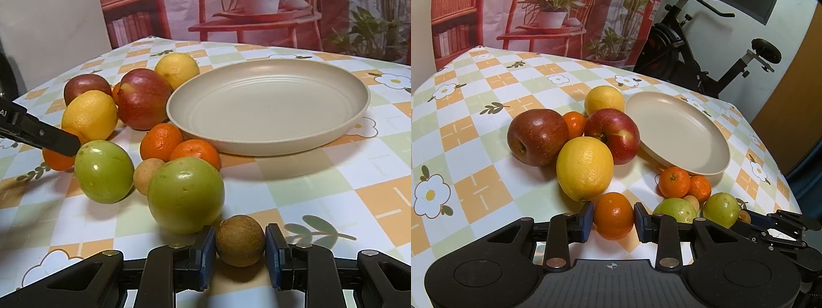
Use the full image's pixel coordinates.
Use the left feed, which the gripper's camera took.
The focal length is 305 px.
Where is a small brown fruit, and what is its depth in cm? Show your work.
Location: (240, 239)
Edge pixels: (240, 214), (240, 267)
Size in pixels = 267 - 214 = 53 px
Actual size ≈ 2.5 cm
Depth = focal length · actual size / size in pixels = 305 · 2.5 / 53 = 14.4 cm
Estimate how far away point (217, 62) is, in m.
0.469
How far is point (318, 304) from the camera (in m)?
0.065
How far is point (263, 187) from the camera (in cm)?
21.5
